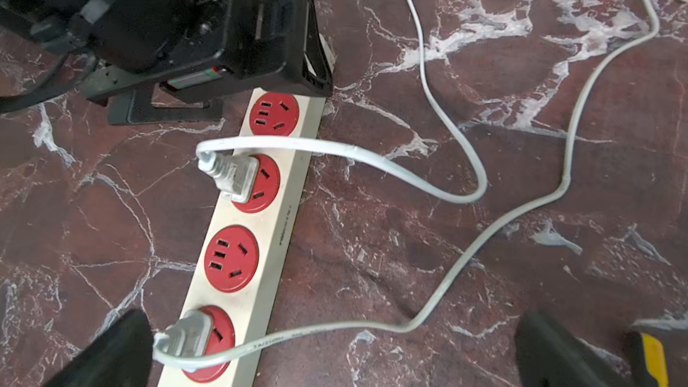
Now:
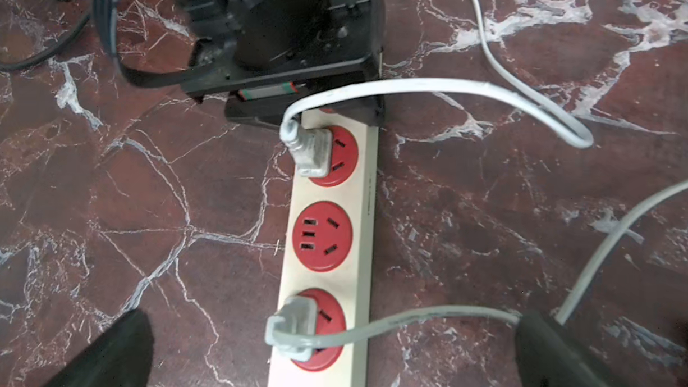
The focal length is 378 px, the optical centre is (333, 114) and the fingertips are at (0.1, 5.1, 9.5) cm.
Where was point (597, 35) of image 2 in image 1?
[537, 46]
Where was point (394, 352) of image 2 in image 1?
[344, 373]
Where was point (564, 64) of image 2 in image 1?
[506, 77]
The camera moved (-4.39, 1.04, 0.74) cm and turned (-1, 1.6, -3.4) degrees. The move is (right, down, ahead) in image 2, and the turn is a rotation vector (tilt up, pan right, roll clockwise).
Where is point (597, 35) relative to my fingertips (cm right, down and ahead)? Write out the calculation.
In image 1: (537, 46)
Lens distortion: small
Corrected for the turn = (537, 46) rotated by (1, -1.6, 3.4) degrees = (528, 52)
Parallax in x = 528 - 597 = -69 px
Pixels from centre = 528 - 333 = 195 px
Depth = (focal length · move right - pixels from centre · move ahead) / parallax = (378 · (-4.39) - 195 · 0.74) / (-69) = (-1659.42 - 144.3) / (-69) = -1803.72 / (-69) = 26.1 cm
Right of the camera ≈ 18.2 cm
Down from the camera ≈ -5.1 cm
From the fingertips = (right, down, depth) - fingertips = (18.2, -5.1, 26.1) - (0.1, 5.1, 9.5) = (18.1, -10.2, 16.6) cm
Between the fingers? no
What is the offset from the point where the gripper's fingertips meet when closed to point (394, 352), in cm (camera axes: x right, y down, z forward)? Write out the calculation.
In image 1: (344, 373)
Lens distortion: small
Corrected for the turn = (344, 373) rotated by (1, -1.6, 3.4) degrees = (318, 363)
Parallax in x = 318 - 394 = -76 px
Pixels from centre = 318 - 333 = -15 px
Depth = (focal length · move right - pixels from centre · move ahead) / parallax = (378 · (-4.39) - (-15) · 0.74) / (-76) = (-1659.42 - (-11.1)) / (-76) = -1648.32 / (-76) = 21.7 cm
Right of the camera ≈ 3.5 cm
Down from the camera ≈ 12.8 cm
From the fingertips = (right, down, depth) - fingertips = (3.5, 12.8, 21.7) - (0.1, 5.1, 9.5) = (3.4, 7.7, 12.2) cm
Between the fingers? no
